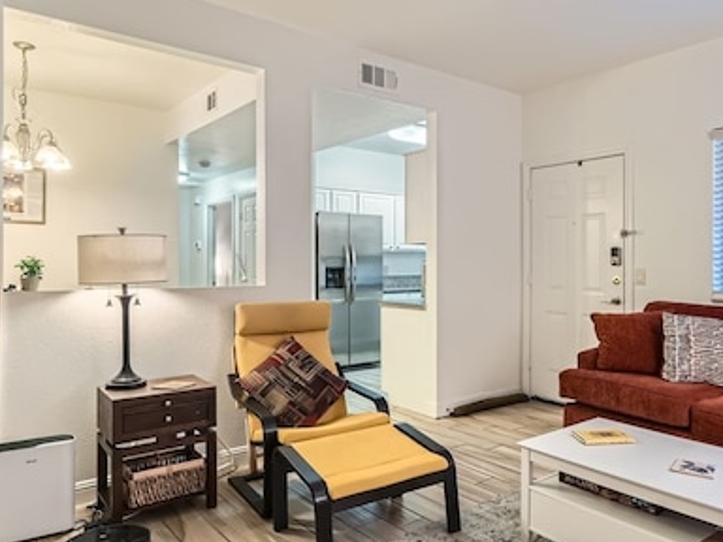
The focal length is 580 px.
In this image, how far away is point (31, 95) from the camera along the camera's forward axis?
18.2ft

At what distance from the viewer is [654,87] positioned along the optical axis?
13.2 ft

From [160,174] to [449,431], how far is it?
12.8ft

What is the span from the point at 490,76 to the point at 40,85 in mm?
3803

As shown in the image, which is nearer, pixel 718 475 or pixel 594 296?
pixel 718 475

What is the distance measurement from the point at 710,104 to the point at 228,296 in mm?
3418

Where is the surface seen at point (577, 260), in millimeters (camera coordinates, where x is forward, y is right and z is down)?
(4575, 1781, -85)

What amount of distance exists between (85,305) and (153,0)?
1.68 m

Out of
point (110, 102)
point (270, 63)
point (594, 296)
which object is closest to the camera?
point (270, 63)

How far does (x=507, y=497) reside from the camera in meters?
2.95

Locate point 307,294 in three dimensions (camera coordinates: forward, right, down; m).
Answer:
(3.87, -0.33, 0.15)

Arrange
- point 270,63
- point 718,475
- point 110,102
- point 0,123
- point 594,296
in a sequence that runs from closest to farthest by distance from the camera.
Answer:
point 718,475, point 0,123, point 270,63, point 594,296, point 110,102

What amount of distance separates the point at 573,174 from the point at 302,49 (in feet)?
7.66

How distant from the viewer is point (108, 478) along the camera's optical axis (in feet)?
10.0

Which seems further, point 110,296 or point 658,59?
point 658,59

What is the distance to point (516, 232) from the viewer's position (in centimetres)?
505

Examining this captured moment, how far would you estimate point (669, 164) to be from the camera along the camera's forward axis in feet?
12.9

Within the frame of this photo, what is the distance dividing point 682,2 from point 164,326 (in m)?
3.51

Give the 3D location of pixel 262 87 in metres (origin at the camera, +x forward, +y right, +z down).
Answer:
(3.76, -0.59, -1.14)

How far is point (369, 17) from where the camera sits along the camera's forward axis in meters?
3.61

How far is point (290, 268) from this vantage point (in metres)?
3.83

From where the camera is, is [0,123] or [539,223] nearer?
[0,123]

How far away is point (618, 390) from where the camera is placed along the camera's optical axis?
10.6 ft
